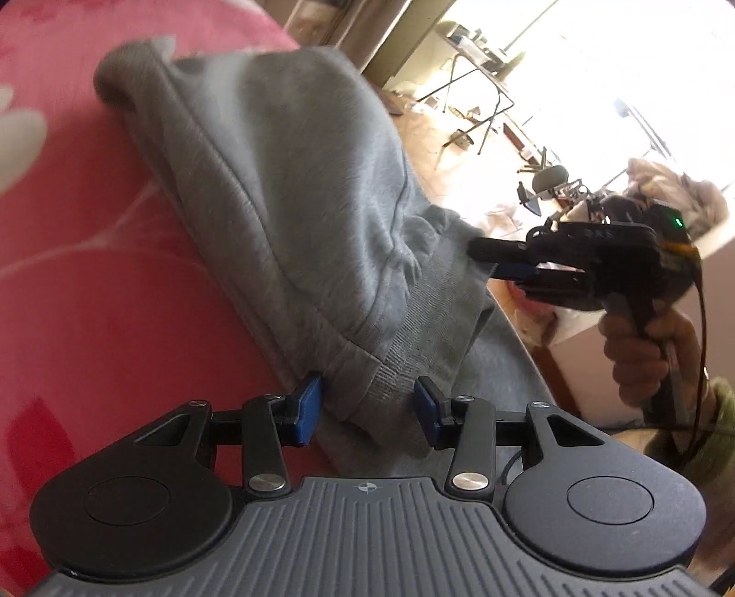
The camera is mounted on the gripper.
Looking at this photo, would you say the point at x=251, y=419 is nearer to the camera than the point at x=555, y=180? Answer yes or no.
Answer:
yes
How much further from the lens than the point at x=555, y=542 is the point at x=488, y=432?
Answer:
1.5 inches
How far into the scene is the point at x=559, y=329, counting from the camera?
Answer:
49.1 inches
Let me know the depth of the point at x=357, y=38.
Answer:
47.5 inches
